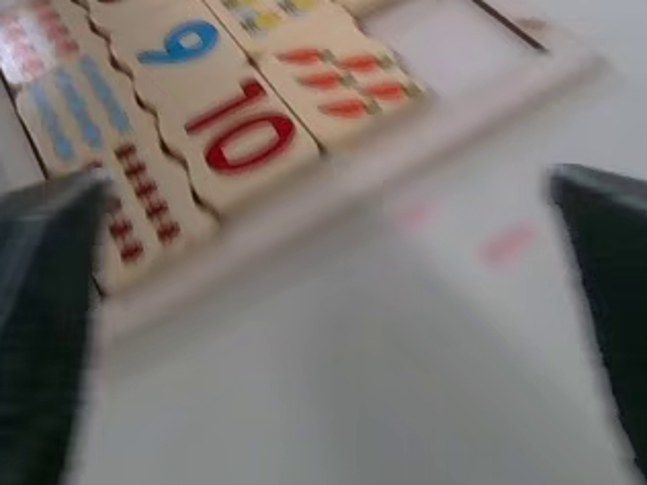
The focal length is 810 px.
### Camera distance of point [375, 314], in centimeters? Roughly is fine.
15 cm

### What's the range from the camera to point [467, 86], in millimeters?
180 mm

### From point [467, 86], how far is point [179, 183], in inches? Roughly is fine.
3 in

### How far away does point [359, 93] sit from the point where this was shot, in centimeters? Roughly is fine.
18 cm

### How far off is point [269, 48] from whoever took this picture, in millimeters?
194 mm

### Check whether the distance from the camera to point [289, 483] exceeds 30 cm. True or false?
false

